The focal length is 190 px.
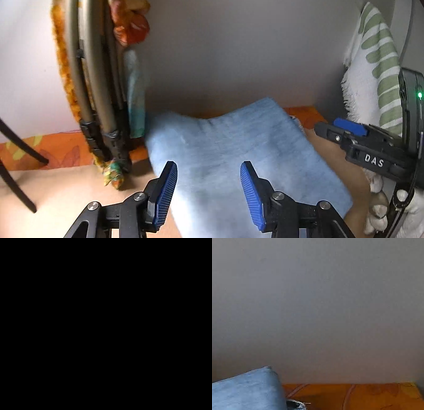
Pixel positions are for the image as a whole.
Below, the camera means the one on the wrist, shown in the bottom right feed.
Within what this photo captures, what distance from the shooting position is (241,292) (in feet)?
0.671

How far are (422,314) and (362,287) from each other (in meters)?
0.113

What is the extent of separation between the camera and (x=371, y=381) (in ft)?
1.026

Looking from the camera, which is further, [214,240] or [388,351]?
[388,351]

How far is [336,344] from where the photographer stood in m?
0.266

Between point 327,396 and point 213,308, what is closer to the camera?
point 213,308

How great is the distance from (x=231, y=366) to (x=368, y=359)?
0.210 meters

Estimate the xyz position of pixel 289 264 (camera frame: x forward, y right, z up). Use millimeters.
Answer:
(205, -28, 67)

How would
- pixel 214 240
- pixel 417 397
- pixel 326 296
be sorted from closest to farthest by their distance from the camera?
pixel 214 240 → pixel 326 296 → pixel 417 397

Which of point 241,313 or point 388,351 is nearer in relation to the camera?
point 241,313

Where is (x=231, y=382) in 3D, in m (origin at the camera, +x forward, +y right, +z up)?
(0.202, -0.104, -0.069)

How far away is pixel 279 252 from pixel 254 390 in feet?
0.514

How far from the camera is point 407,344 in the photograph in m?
0.289

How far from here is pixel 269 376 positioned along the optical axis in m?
0.209

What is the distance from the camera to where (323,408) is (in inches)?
9.69

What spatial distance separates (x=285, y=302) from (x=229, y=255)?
8.5cm

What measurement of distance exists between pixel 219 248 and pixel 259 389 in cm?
16.6

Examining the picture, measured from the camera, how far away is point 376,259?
218 millimetres

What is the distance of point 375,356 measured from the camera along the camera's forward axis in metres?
0.290

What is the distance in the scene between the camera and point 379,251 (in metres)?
0.214

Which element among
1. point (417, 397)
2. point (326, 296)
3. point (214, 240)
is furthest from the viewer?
point (417, 397)

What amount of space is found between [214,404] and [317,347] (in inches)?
6.06

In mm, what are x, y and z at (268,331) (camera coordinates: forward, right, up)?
(235, -63, -9)
